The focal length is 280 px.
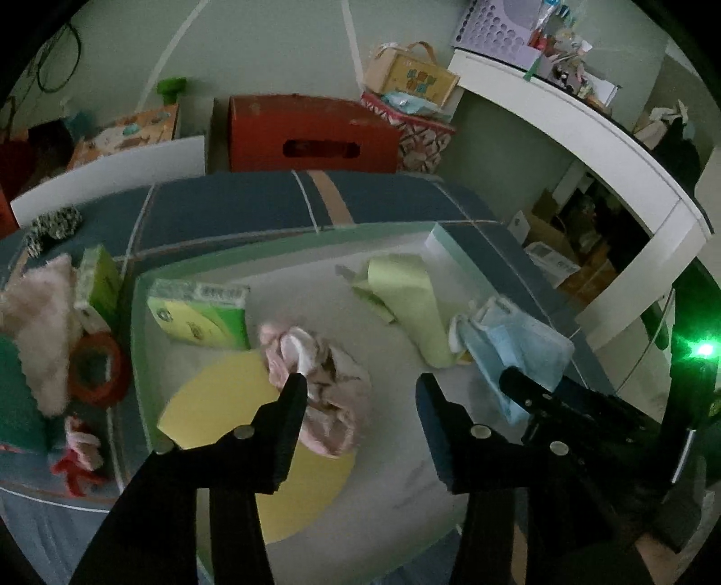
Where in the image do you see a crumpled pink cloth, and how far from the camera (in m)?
[329, 405], 0.138 m

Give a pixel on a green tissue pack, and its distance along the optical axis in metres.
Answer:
(198, 315), 0.141 metres

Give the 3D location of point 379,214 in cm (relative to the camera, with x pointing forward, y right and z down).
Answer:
(32.2, 2.4, -11.5)

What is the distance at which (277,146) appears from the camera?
1.301 feet

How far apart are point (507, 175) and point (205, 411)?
1.391 metres

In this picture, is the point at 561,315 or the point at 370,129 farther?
the point at 370,129

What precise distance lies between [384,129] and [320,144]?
0.138 meters

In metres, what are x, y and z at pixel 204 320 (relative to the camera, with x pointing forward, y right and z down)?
(0.144, -0.090, 0.006)

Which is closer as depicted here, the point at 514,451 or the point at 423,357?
the point at 514,451

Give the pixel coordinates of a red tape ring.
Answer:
(97, 369)

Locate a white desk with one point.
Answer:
[586, 135]

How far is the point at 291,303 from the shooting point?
21.2cm

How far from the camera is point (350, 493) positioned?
144 mm

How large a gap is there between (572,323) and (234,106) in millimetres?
679

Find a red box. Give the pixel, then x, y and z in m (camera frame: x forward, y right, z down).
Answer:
(307, 135), at (0.410, -0.091, -0.305)

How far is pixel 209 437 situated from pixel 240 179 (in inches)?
12.40

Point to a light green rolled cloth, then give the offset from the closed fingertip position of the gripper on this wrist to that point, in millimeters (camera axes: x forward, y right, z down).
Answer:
(406, 306), offset (68, 34, -37)

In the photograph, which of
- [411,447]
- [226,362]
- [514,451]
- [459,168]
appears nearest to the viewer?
[514,451]

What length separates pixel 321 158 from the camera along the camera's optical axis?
1.471ft

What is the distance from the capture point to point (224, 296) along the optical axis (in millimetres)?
145

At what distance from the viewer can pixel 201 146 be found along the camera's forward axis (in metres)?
0.302

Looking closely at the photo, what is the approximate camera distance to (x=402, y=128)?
52.2 centimetres

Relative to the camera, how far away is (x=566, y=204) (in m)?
1.298
